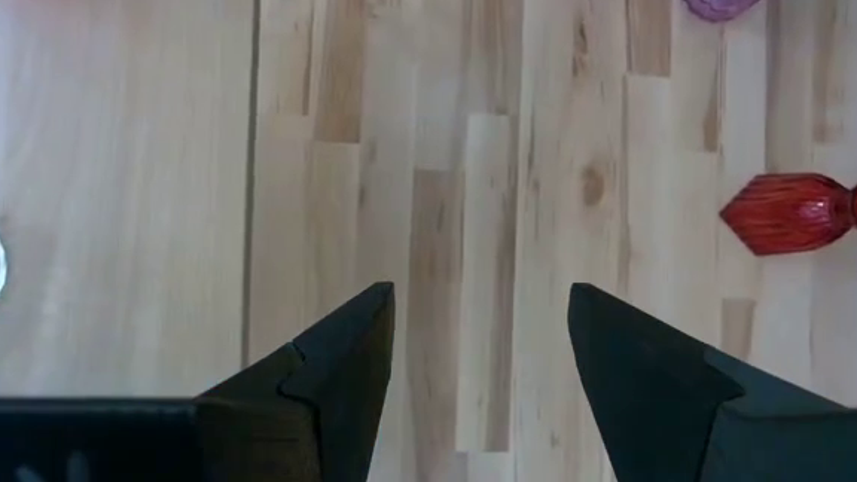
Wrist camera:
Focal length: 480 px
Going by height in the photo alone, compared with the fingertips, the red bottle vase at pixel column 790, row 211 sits higher.
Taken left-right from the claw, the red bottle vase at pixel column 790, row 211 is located 25 cm right.
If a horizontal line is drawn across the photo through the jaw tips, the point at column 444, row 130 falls above it.
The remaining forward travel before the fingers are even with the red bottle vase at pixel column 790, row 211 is 24 cm.
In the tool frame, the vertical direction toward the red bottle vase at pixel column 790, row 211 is down.
